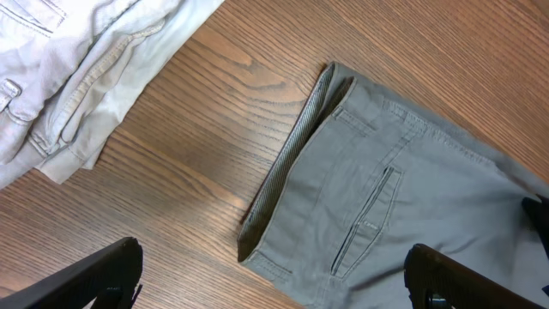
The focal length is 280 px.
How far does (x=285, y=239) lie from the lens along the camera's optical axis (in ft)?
0.988

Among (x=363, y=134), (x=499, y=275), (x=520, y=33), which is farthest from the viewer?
(x=499, y=275)

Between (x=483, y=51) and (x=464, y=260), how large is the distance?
10.27 inches

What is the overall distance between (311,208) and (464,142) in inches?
8.12

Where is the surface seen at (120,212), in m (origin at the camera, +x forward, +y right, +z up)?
(0.261, -0.147, -0.054)

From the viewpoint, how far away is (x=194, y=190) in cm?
27.4

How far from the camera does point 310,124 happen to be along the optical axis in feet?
0.959

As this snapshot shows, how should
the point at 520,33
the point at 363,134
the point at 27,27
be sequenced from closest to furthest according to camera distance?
the point at 27,27 → the point at 363,134 → the point at 520,33

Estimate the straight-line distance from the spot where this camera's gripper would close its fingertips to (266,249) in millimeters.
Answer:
210

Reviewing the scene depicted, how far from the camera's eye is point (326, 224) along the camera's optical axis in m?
0.310

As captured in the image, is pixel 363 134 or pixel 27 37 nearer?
pixel 27 37

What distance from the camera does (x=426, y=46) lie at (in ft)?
1.019

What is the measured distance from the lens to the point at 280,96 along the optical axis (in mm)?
282

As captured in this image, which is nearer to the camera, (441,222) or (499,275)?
(441,222)

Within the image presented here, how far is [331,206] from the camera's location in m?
0.309

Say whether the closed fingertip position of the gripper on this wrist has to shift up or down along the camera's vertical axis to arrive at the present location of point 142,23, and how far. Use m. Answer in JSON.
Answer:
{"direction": "up", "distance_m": 0.134}

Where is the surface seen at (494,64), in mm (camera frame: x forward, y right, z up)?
(333, 264, 109)

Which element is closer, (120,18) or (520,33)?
(120,18)

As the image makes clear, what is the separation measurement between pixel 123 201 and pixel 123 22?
0.510 feet

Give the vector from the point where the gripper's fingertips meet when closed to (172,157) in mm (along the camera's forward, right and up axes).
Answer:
(171, -98, 32)

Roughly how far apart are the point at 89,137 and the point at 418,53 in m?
0.341

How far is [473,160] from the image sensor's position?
0.340 m

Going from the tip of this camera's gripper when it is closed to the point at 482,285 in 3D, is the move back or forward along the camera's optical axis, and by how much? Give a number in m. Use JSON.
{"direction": "back", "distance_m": 0.031}

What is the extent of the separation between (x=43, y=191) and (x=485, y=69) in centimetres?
48.6

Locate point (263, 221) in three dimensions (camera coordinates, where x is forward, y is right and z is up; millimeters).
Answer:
(292, -13, -70)

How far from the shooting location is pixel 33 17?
0.196 metres

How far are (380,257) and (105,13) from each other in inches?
13.99
